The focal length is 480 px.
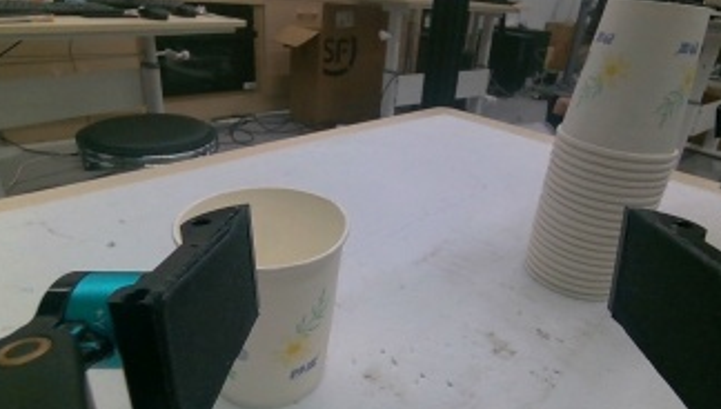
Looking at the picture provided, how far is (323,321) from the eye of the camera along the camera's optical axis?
0.683 ft

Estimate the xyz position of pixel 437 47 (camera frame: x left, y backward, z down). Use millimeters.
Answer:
(-241, -1512, -486)

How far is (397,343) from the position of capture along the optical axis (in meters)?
0.259

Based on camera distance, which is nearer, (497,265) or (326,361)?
(326,361)

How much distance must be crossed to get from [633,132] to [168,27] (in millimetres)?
1397

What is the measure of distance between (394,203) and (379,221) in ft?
0.135

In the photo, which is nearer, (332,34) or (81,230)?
(81,230)

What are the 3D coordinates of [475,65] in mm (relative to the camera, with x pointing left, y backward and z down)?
(-658, -2756, -791)

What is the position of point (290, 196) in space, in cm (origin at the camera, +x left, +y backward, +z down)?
(3.2, -22.9, -0.3)

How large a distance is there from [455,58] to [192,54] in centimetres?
146.9

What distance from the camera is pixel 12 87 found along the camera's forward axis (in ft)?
5.191

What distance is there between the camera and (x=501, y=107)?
10.843ft

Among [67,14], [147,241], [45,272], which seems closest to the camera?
[45,272]

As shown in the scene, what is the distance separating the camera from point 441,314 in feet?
0.933

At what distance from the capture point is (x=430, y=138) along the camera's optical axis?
62.5 centimetres

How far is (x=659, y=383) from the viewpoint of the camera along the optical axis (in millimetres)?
240

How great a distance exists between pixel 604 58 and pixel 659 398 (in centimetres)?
18.5

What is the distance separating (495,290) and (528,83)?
11.991 ft

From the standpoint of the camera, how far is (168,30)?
1398 millimetres

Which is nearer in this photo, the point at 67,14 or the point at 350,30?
the point at 67,14

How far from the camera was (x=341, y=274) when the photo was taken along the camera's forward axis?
31.9 centimetres

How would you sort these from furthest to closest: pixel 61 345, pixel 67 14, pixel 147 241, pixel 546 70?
pixel 546 70
pixel 67 14
pixel 147 241
pixel 61 345

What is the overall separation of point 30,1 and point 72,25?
0.768ft
